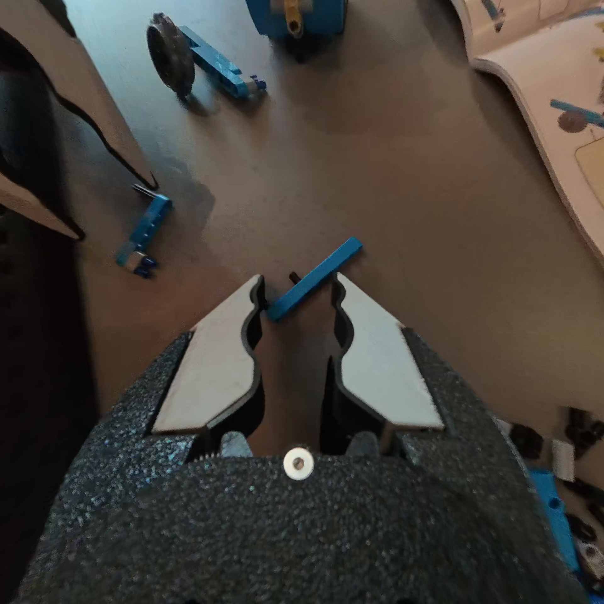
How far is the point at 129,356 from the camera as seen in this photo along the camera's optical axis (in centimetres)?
16.3

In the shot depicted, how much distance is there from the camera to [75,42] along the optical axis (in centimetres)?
11.3

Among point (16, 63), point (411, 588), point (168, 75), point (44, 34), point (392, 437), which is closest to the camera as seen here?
point (411, 588)

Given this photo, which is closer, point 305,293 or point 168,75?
point 305,293

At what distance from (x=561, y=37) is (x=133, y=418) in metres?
0.279

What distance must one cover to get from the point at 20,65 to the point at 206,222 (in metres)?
0.119

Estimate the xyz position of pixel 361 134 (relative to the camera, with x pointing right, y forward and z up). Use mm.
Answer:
(40, 169, 111)

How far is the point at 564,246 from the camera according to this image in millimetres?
143

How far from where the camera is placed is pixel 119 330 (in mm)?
166

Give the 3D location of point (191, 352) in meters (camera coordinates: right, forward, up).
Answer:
(-0.036, 0.083, -0.016)

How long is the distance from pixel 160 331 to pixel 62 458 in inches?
3.27

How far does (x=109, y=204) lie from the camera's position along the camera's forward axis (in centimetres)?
18.2

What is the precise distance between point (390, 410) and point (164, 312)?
0.152 metres

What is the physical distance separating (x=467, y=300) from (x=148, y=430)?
0.523 feet

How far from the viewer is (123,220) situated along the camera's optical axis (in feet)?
0.588

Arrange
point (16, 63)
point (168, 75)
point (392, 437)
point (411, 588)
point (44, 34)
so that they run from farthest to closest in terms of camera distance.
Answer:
point (168, 75) > point (16, 63) > point (44, 34) > point (392, 437) > point (411, 588)

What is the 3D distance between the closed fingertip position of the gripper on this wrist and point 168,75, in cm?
17.3

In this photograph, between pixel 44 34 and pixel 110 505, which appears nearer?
pixel 110 505

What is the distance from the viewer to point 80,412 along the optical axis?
0.150 meters

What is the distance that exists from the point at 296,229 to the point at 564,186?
0.507ft

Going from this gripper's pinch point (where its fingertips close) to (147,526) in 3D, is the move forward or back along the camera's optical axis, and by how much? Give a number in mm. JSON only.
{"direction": "back", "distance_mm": 109}

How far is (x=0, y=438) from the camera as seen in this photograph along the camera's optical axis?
0.142 metres

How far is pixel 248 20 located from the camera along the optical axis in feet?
0.635

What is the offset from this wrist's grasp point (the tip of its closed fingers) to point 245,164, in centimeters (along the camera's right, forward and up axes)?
(-3.8, 2.3, 8.0)

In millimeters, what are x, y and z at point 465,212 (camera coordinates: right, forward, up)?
(98, 153, 54)

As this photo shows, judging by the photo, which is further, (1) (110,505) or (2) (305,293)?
(2) (305,293)

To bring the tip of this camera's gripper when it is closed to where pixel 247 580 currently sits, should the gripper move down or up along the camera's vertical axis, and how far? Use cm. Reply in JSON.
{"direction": "down", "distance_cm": 5.7}
